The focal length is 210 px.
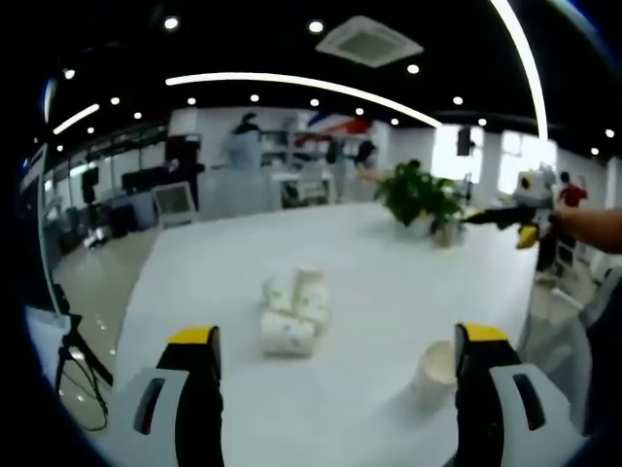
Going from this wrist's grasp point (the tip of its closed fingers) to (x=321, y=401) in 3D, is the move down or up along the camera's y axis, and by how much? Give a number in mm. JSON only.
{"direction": "down", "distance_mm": 182}

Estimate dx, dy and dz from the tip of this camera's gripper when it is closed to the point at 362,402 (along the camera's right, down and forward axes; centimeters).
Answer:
(4.6, 18.4, 10.3)

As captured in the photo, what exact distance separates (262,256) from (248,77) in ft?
11.372

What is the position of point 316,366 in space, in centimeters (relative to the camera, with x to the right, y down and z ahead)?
(-2.7, 20.6, 29.0)

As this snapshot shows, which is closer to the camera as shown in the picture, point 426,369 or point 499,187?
point 426,369

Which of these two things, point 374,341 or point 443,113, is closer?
point 374,341

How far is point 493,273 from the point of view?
1.851 feet

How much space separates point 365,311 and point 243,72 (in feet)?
12.361

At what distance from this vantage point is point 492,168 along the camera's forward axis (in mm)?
3869

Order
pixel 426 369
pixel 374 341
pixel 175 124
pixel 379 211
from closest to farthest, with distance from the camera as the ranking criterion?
pixel 426 369 → pixel 374 341 → pixel 379 211 → pixel 175 124

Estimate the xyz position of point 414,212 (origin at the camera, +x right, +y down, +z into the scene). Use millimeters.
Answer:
(328, -106, 787)

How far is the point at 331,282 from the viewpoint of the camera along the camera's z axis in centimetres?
52.5

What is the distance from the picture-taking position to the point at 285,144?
4.743 m

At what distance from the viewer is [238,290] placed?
1.522 ft

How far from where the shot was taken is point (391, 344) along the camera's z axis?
335 mm

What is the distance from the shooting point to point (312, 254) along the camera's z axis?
2.210ft

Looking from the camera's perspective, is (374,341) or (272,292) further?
(272,292)

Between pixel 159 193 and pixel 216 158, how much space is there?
3211mm

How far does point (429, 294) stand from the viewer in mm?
481

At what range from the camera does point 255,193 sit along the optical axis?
1.094 metres

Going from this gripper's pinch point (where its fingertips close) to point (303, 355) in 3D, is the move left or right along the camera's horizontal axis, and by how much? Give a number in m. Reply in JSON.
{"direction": "left", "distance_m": 0.047}

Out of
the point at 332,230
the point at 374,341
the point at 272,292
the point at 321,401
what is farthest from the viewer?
the point at 332,230

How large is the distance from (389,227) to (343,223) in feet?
0.731

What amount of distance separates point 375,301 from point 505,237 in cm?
108.6

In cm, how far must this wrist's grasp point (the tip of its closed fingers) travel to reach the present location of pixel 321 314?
24.2

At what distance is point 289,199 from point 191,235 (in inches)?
85.68

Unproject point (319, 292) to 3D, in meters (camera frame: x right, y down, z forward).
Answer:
(-0.026, 0.102, 0.387)
